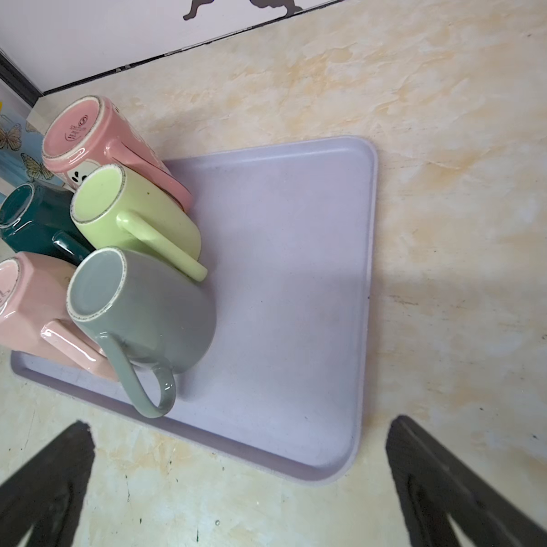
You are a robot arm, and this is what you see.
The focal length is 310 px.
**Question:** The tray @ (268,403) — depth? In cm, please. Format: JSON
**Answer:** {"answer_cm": 23.4}

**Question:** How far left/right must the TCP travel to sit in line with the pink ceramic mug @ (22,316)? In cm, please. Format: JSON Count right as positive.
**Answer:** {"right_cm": -16.5}

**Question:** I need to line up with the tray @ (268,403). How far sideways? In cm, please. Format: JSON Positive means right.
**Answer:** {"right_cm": 2.0}

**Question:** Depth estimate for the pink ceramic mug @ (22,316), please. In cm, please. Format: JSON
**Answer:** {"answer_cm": 22.9}

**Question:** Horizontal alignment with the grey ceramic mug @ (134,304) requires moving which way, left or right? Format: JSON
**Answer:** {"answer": "left"}

